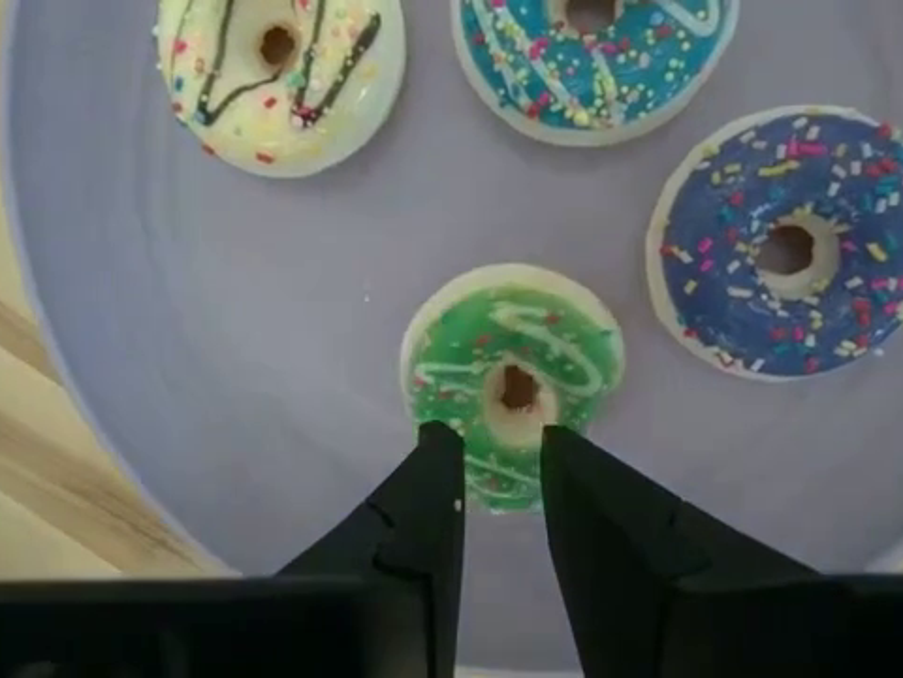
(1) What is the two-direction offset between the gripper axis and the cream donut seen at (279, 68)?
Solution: Left: 4.3 cm; up: 6.3 cm.
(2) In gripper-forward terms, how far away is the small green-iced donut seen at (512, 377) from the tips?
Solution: 1.3 cm.
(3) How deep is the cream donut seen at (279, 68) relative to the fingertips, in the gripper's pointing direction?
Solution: 3.2 cm.
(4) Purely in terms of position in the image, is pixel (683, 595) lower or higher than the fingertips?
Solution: Lower.
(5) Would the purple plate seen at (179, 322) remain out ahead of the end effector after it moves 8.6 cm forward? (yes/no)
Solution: No.
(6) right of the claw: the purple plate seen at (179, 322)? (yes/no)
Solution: No.
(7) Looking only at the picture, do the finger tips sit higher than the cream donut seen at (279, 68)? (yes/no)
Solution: No.
